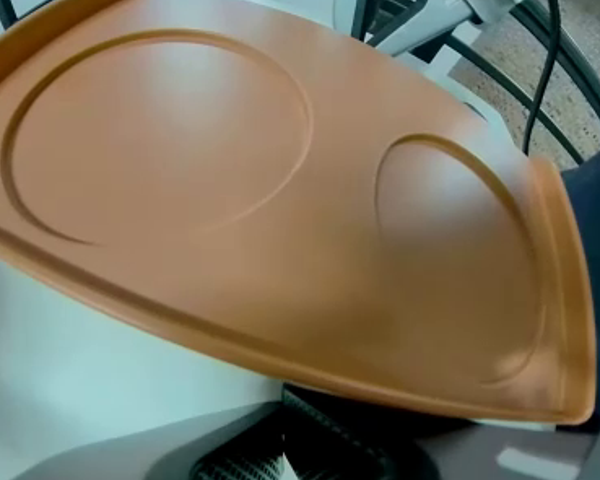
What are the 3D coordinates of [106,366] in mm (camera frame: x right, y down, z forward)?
(-75, 48, 70)

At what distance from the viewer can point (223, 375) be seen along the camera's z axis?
8.3cm

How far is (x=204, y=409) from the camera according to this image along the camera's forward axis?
0.08 m

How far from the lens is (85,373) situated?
67 mm

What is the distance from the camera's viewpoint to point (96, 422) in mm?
62

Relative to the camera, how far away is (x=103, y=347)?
7.2 cm

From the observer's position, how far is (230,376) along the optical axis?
3.31 inches

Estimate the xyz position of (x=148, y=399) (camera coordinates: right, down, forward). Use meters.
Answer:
(-0.058, 0.061, 0.072)

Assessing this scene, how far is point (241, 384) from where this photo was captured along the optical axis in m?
0.08

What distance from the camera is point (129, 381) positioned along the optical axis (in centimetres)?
7.2

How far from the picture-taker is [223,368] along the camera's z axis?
84mm
